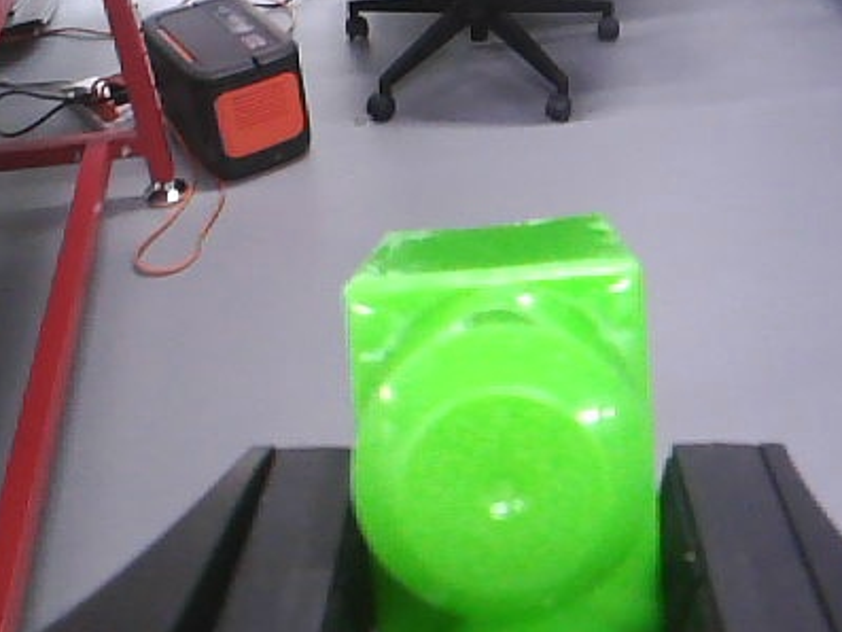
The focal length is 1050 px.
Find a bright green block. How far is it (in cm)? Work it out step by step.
Location: (497, 338)
Opposite edges: (355, 502), (654, 490)
Apparent size = sqrt((654 - 355)^2 + (502 - 490)^2) = 299 px
True size: about 2.7 cm
Depth = focal length * true size / apparent size = 1050 * 2.7 / 299 = 9.5 cm
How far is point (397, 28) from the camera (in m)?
2.561
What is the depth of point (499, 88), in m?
2.328
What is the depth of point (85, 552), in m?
1.397
